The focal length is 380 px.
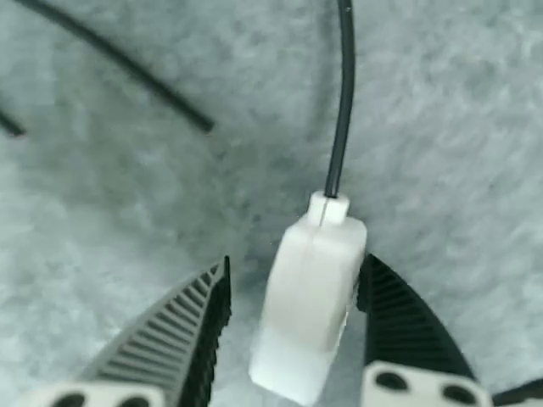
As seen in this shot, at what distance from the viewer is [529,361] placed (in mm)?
136

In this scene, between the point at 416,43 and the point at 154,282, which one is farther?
the point at 154,282

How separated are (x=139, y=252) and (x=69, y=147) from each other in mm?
40

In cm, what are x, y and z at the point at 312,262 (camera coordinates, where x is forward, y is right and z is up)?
(10.2, 1.1, -1.6)

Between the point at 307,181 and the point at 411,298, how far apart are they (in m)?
0.04

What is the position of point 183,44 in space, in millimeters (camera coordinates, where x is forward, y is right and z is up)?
(107, -24, 45)

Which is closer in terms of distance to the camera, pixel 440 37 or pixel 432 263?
pixel 440 37

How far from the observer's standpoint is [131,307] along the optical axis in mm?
138

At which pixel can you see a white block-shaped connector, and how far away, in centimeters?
(310,297), 10.5 centimeters

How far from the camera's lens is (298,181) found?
11.9 centimetres

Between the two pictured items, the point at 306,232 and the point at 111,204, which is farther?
the point at 111,204

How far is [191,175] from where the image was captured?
120 mm

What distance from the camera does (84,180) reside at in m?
0.12

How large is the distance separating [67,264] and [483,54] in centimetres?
14.5

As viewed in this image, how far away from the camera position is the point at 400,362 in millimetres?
80

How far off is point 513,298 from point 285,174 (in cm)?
8.7

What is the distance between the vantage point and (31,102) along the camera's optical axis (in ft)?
0.38

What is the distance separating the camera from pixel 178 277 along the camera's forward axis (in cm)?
13.3
